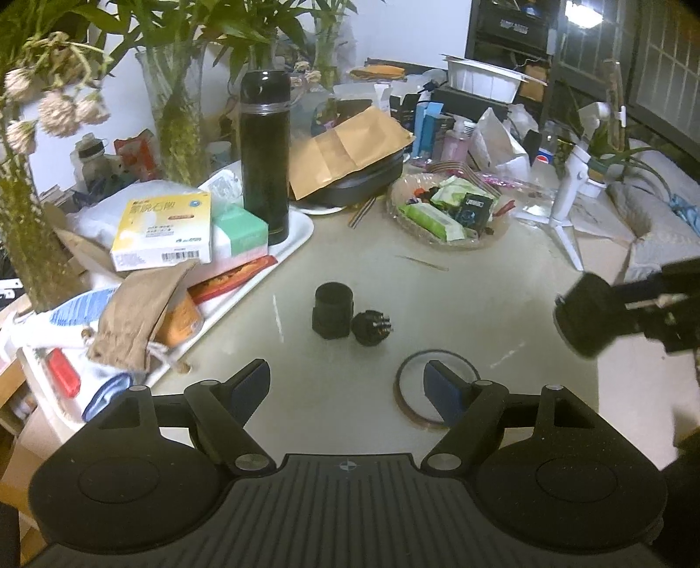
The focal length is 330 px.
which of the black hollow cylinder at <333, 315> and the white tripod at <564, 202> does the camera see from farther away The white tripod
So how far away from us is the point at <189, 421> in this picture? 0.081 meters
depth check: the white tray at <302, 232> vs the point at <366, 291>, which is farther The white tray at <302, 232>
depth from camera for the tall black flask at <265, 153> 0.366 meters
Which is farther out, the point at <78, 179> or the point at <269, 214>? The point at <78, 179>
How much farther from the camera is the point at <502, 257> than the point at <136, 219>? 0.176 meters
Estimate depth: the point at <280, 550>. 0.037 meters
